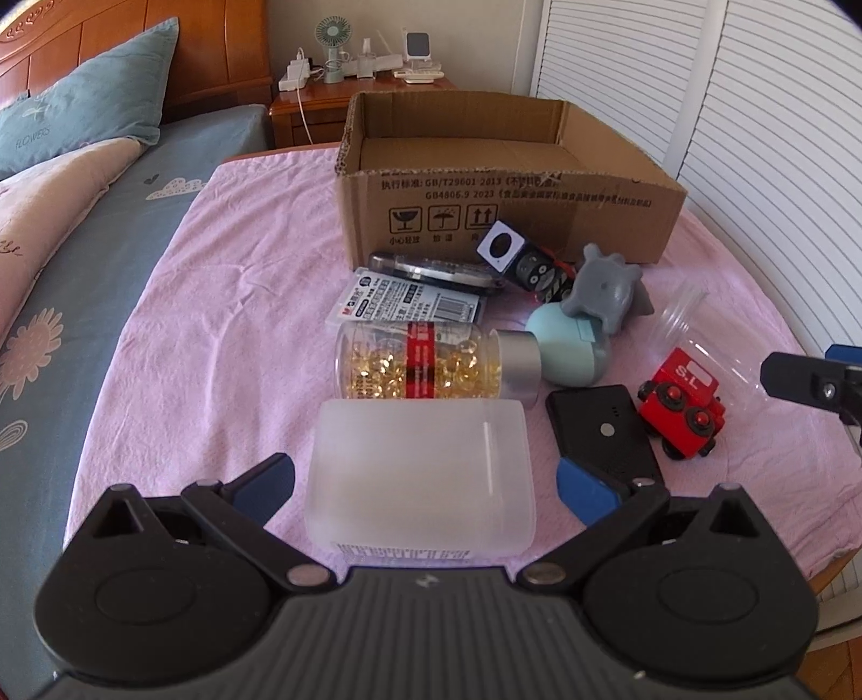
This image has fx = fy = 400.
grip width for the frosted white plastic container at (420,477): 0.08 m
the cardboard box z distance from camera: 0.22 m
